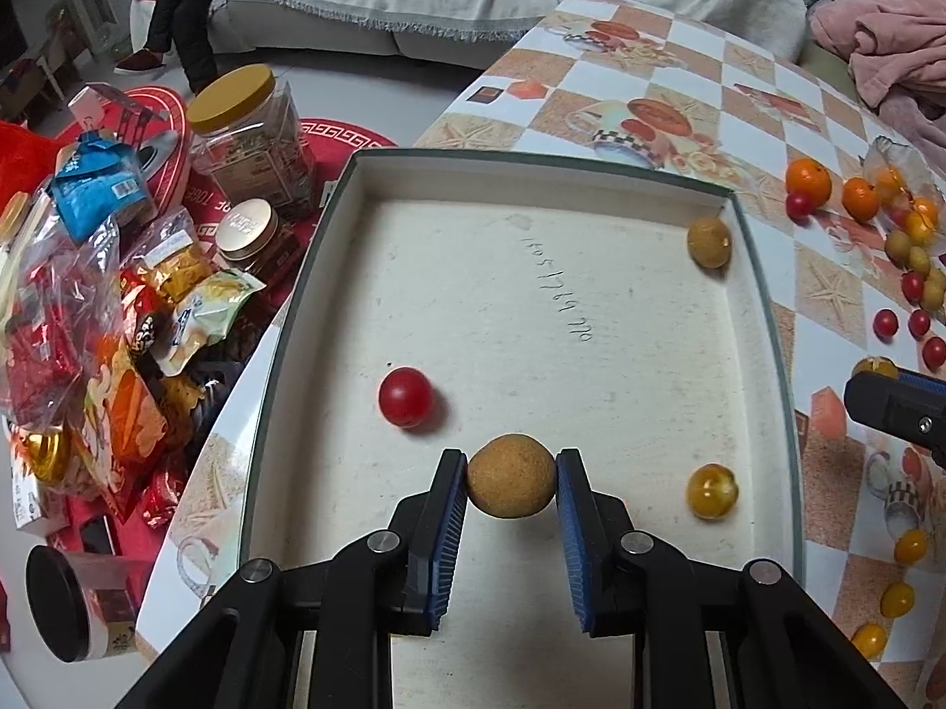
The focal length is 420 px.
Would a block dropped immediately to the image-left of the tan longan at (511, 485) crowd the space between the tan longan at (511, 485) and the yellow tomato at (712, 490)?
no

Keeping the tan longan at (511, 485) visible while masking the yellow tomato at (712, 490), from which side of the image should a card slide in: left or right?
right

